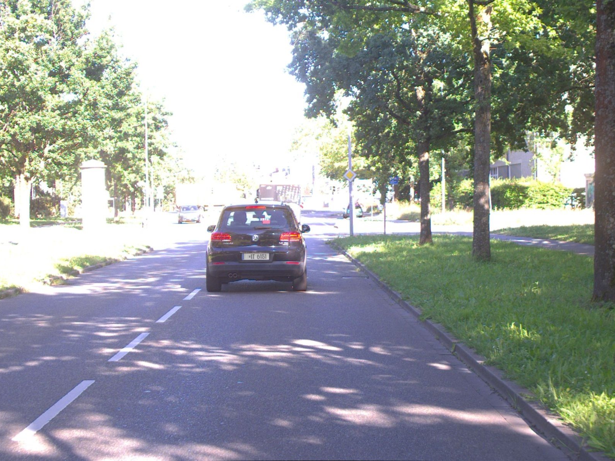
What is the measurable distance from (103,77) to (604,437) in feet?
147

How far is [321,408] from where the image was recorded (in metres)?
10.1

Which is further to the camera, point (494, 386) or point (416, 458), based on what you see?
point (494, 386)

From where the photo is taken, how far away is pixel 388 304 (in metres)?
20.7

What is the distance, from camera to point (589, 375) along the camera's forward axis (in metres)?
10.6

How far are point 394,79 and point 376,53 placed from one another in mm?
1338

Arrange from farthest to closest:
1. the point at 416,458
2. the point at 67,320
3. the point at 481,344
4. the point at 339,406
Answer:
1. the point at 67,320
2. the point at 481,344
3. the point at 339,406
4. the point at 416,458

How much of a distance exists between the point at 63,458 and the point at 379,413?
2.71m

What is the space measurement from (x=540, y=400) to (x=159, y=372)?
3.97m

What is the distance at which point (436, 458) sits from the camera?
8.07 metres

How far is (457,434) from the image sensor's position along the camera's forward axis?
887 cm

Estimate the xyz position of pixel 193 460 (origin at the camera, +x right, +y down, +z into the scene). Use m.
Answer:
(-0.69, 1.38, 7.94)

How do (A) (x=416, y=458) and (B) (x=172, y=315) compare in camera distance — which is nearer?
(A) (x=416, y=458)

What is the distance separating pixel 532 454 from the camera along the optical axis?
8.15m

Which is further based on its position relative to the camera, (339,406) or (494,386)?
(494,386)

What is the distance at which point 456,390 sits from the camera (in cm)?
1098

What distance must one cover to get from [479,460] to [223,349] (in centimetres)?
644

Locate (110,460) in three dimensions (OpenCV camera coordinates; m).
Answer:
(-1.21, 1.39, 8.05)

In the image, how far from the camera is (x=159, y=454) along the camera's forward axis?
817 cm

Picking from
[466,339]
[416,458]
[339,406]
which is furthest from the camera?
[466,339]

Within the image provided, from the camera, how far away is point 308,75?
3958 centimetres

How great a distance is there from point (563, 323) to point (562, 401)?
19.8 ft

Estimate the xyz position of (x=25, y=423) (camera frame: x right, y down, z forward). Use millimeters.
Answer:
(-1979, 1349, 9248)
